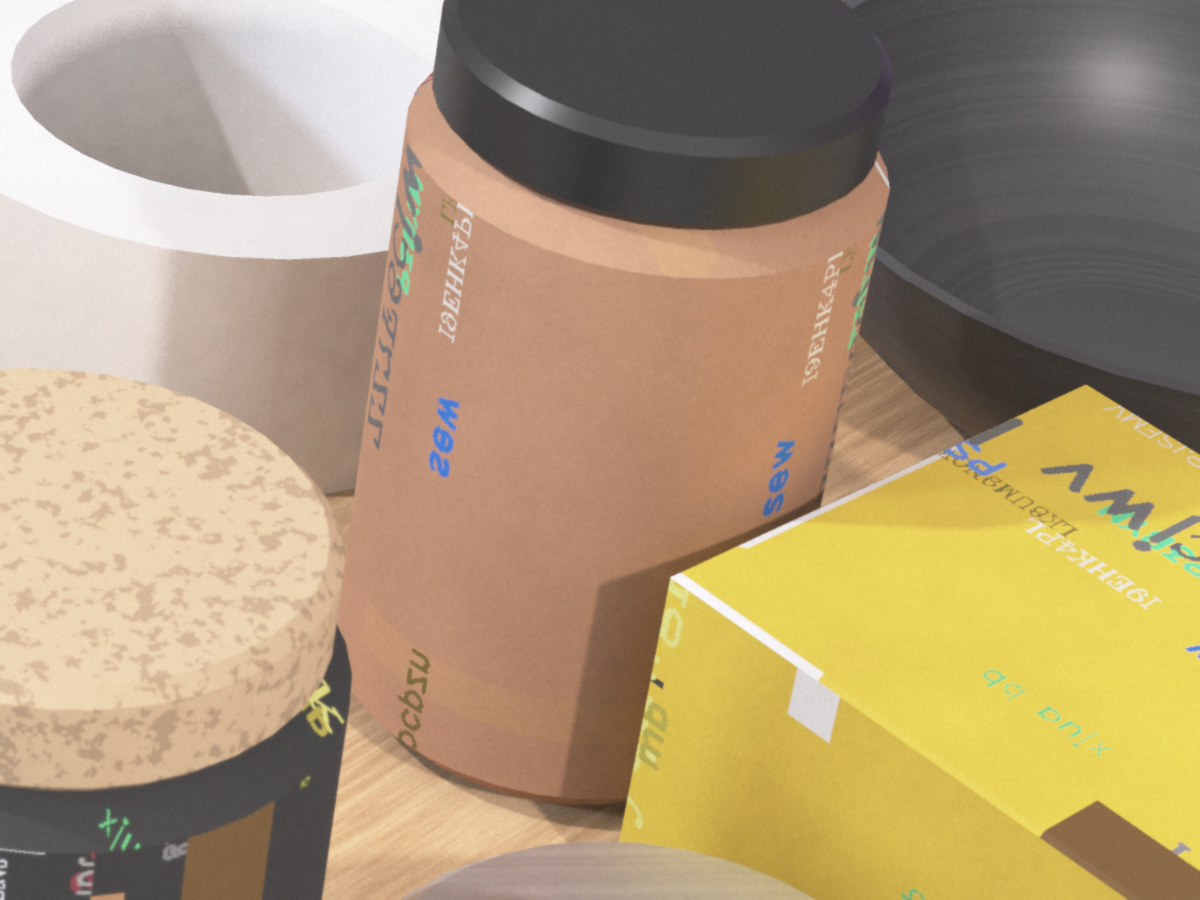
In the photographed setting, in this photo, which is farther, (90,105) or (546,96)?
(90,105)

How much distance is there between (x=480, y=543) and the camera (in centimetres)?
58.4

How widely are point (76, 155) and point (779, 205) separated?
155 millimetres

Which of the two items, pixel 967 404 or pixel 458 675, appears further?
pixel 967 404

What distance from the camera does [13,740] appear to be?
0.434 metres

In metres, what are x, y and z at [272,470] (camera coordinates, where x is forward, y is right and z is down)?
(0.472, -0.039, 0.002)

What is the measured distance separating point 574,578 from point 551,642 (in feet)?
0.041

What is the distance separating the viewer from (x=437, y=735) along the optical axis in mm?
605

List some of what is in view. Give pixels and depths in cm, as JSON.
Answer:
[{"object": "jar", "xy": [599, 357], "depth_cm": 56.1}]

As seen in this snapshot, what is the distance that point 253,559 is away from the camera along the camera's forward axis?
17.98 inches

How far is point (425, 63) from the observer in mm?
706

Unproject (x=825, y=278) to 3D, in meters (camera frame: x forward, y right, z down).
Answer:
(0.566, 0.032, -0.025)

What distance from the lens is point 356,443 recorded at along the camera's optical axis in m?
0.671

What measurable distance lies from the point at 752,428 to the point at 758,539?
0.053 feet

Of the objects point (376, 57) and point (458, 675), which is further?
point (376, 57)

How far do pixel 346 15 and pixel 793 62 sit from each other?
0.550ft

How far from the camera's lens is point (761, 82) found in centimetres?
56.3

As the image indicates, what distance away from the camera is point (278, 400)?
659 mm
